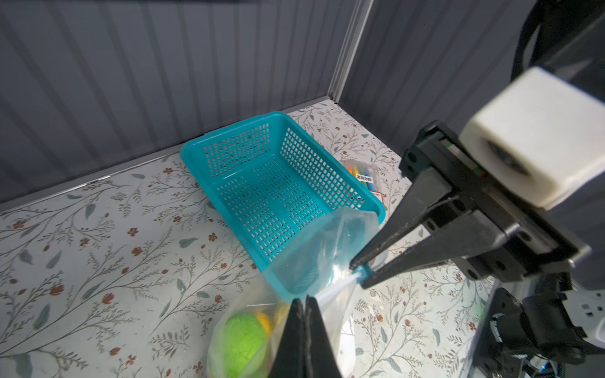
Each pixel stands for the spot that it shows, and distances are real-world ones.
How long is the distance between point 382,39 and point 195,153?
63.8 centimetres

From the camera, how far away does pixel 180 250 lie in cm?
39.7

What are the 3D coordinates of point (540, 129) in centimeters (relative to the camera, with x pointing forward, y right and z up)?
(6.2, 7.0, 1.6)

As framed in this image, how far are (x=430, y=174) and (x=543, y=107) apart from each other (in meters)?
0.078

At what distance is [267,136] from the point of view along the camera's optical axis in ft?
1.764

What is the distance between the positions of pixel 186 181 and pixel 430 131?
48.8 cm

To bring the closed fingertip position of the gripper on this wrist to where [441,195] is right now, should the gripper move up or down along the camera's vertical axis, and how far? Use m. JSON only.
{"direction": "up", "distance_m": 0.048}

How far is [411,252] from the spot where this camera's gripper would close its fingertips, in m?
0.077

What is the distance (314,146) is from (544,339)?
50.9 centimetres

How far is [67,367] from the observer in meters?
0.284

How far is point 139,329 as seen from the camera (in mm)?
321

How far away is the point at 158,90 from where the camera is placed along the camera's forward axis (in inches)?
17.69

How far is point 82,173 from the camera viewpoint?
0.455 meters

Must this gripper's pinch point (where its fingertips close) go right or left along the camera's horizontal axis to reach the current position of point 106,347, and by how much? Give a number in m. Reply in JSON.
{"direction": "left", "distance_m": 0.280}

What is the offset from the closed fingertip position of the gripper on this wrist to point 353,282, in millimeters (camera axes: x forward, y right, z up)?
(43, 33, -5)

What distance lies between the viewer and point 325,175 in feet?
1.620

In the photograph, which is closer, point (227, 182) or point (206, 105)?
point (227, 182)

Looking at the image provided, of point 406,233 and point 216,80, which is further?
point 216,80

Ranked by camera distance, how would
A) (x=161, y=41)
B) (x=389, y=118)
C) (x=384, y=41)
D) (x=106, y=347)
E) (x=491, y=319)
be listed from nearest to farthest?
(x=106, y=347)
(x=161, y=41)
(x=491, y=319)
(x=384, y=41)
(x=389, y=118)

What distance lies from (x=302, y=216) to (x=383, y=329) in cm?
25.7

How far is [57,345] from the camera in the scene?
29.4 centimetres

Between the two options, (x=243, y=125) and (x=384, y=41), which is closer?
(x=243, y=125)

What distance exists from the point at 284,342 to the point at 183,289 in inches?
14.68

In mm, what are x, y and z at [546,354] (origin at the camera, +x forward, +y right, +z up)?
(352, 407, -257)

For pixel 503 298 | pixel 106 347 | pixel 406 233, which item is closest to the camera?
pixel 406 233

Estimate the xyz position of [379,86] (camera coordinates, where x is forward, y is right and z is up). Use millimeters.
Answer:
(728, 265, 329)

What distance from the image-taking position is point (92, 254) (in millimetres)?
363
